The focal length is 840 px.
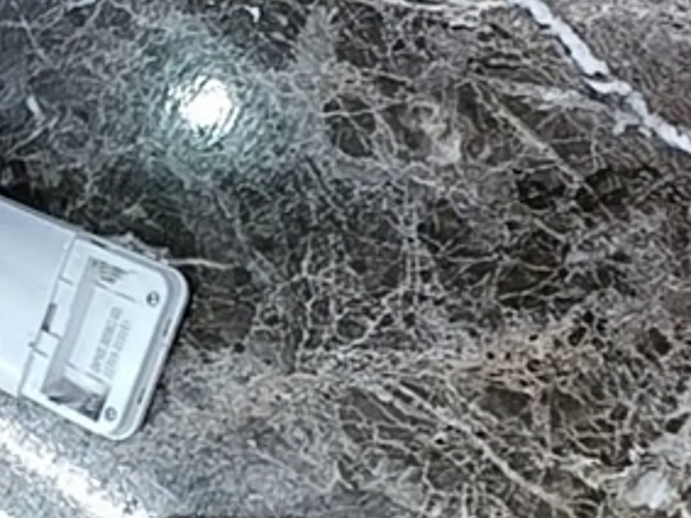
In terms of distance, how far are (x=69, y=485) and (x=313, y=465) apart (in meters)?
0.079

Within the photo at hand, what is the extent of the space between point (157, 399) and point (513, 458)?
10.5 centimetres

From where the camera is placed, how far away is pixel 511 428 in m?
0.223

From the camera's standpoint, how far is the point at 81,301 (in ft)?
0.775

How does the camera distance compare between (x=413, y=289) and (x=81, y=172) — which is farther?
(x=81, y=172)

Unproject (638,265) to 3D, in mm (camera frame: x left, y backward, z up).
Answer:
(-80, -220, -3)

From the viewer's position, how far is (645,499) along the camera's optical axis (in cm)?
21.4

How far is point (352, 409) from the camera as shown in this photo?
232mm

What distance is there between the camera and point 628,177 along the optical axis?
22.2 centimetres

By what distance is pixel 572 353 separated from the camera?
222 mm

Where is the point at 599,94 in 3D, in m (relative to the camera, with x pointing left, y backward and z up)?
(-0.072, -0.225, 0.044)

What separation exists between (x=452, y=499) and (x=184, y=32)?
0.161 metres

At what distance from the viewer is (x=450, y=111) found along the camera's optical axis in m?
0.234

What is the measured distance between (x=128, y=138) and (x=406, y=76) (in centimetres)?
8.9

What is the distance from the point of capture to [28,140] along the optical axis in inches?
10.30

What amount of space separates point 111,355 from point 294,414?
0.055 metres

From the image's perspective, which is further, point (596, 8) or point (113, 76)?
point (113, 76)

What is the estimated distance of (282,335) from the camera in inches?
9.39

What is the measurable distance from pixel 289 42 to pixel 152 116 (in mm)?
49

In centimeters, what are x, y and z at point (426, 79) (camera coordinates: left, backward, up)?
(-2.4, -23.6, 5.1)

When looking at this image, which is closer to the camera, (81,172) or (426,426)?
(426,426)
